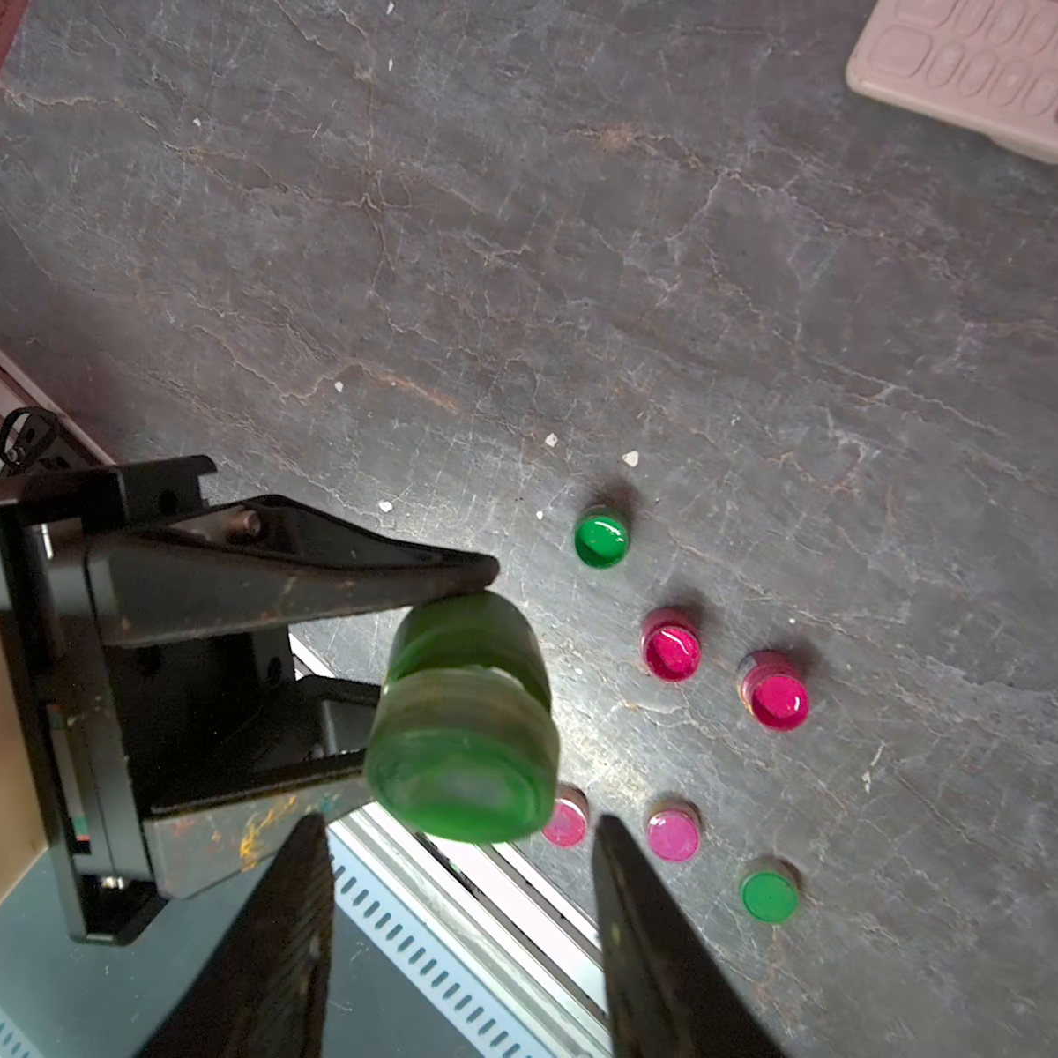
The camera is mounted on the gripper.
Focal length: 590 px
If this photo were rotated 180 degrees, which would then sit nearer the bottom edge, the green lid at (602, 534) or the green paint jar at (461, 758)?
the green lid
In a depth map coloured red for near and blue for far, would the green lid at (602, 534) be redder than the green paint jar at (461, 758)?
no
